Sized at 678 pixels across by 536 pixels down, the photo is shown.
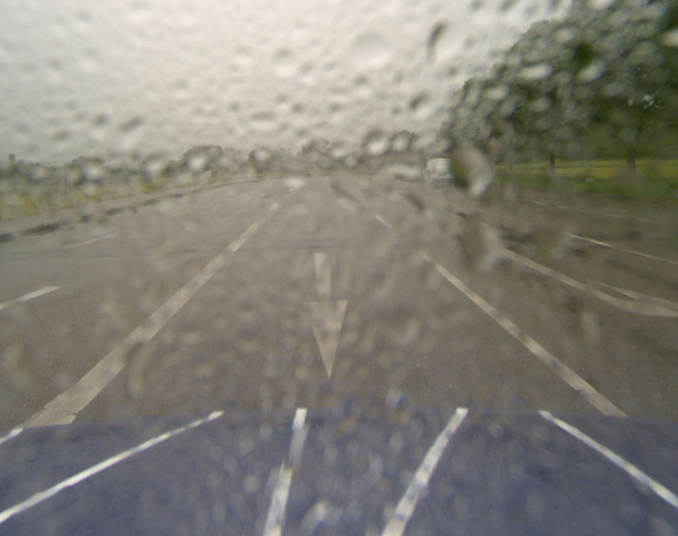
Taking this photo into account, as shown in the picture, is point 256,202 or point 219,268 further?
point 256,202

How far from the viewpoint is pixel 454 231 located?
11.4 meters

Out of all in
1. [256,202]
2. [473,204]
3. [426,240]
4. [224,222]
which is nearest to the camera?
[426,240]

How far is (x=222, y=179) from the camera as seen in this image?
4728 centimetres

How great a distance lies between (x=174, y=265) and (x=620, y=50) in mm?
24852

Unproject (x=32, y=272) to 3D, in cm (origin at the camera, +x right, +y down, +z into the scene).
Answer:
(-554, 8, 831)

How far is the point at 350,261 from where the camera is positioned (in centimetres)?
830

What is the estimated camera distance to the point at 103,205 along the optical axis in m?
20.6

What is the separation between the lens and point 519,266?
7.65 metres

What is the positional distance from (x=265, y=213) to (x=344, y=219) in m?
3.57

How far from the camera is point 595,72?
23.0 metres

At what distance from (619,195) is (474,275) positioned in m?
15.2

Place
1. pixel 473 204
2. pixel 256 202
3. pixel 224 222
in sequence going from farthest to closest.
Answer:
1. pixel 256 202
2. pixel 473 204
3. pixel 224 222

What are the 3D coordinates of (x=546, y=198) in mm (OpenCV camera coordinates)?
(8665, -3044, 20631)

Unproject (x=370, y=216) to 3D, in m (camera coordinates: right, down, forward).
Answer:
(0.94, -1.66, 15.00)

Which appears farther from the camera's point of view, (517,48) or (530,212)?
(517,48)

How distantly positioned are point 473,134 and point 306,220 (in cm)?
4430

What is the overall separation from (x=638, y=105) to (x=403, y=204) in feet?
49.1

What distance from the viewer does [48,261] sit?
9232 mm

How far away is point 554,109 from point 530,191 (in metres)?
13.2

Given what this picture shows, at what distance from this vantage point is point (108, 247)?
10.7m

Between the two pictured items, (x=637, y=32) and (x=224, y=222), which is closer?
(x=224, y=222)

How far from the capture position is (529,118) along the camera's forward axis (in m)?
36.3
